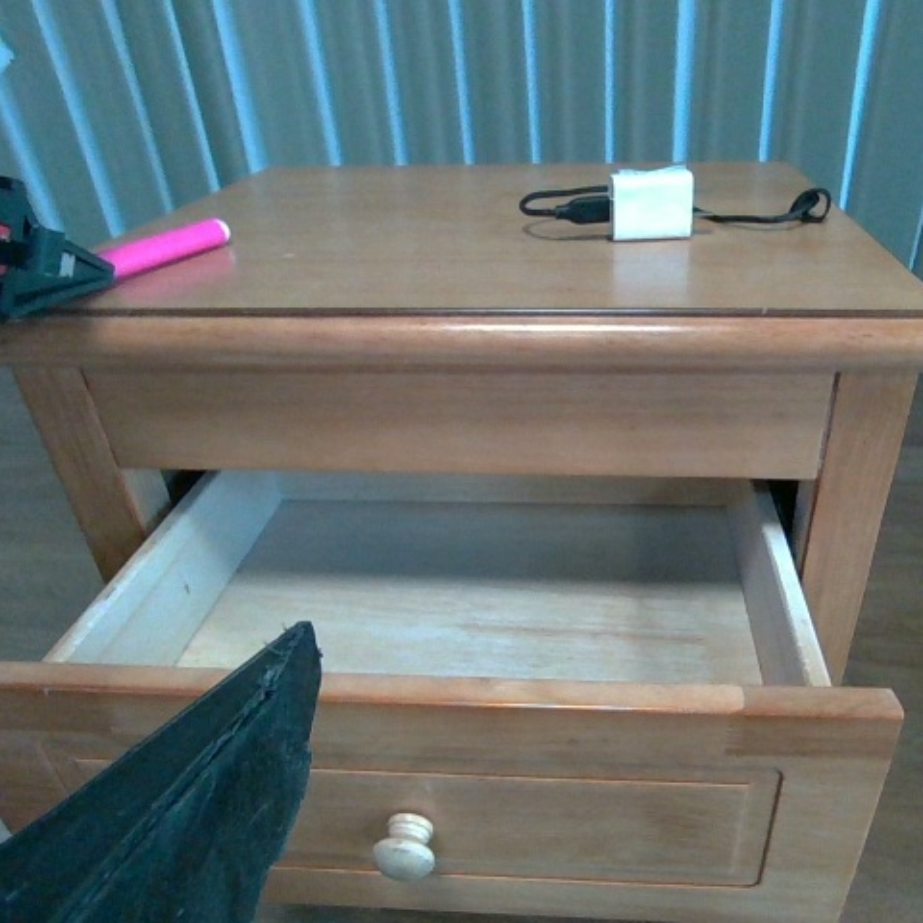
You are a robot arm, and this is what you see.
**Question:** Give me the in-plane correction for aiming the gripper at the wide wooden drawer at <424, 698>.
**Answer:** 5.7 centimetres left / 14.4 centimetres down

**Question:** Do you know how far the fingertips are from the white charger block at <650, 202>?
**Answer:** about 38.9 centimetres

**Question:** In the approach direction, what's the distance between the fingertips and the wide wooden drawer at <424, 698>?
**Answer:** about 12.6 centimetres

